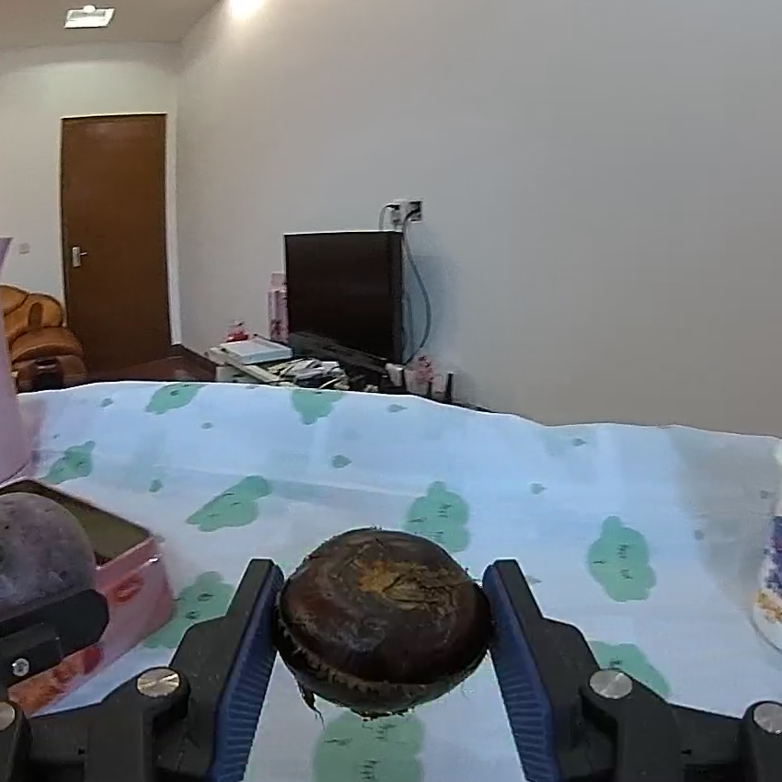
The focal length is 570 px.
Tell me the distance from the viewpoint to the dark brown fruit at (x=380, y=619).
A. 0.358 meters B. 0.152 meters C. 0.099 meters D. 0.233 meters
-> C
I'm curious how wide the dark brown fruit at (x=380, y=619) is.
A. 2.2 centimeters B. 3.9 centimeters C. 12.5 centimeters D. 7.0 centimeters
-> B
